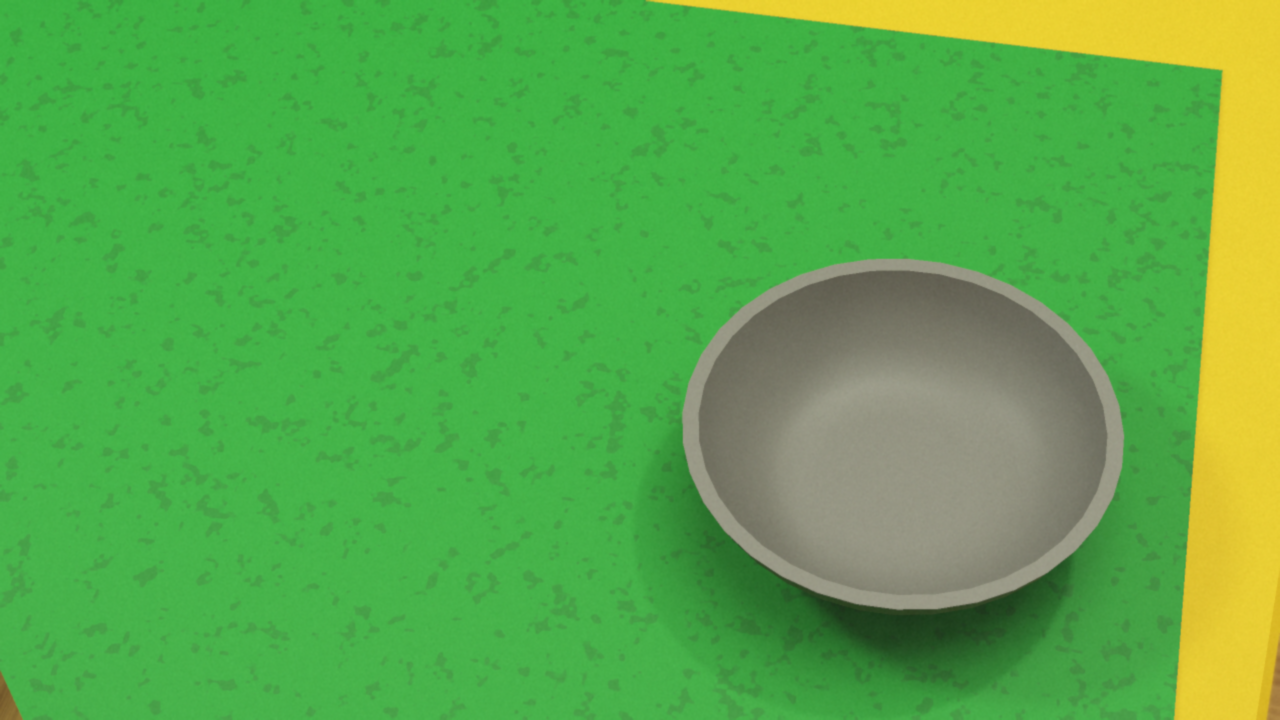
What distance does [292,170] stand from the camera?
1.681 feet

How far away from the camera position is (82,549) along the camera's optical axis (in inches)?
17.76

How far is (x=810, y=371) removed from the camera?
463mm

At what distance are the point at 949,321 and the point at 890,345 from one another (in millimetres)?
13

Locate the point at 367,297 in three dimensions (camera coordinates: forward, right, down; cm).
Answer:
(48.9, -5.7, -1.3)

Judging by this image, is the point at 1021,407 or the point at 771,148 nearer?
the point at 1021,407

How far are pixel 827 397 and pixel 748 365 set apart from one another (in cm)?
1.9

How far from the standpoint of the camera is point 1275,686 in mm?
1471

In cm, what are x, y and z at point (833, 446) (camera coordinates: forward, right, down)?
(45.6, 3.8, 1.7)

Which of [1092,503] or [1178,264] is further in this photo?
[1178,264]

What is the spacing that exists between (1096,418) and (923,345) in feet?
0.135

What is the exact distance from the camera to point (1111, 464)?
430 mm

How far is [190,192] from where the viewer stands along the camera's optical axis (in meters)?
0.509

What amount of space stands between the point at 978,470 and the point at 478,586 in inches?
3.87

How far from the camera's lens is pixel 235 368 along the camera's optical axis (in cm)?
47.8

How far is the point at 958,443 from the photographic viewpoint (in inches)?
17.96
